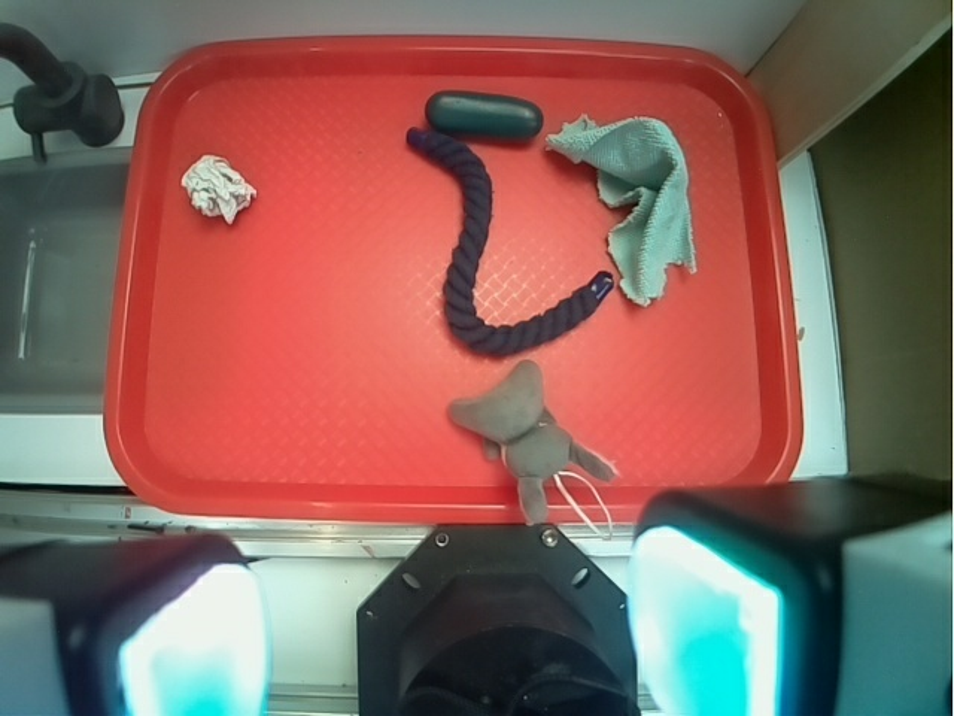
width of the white paper: 0.04 m.
the white paper depth (from camera): 0.28 m.
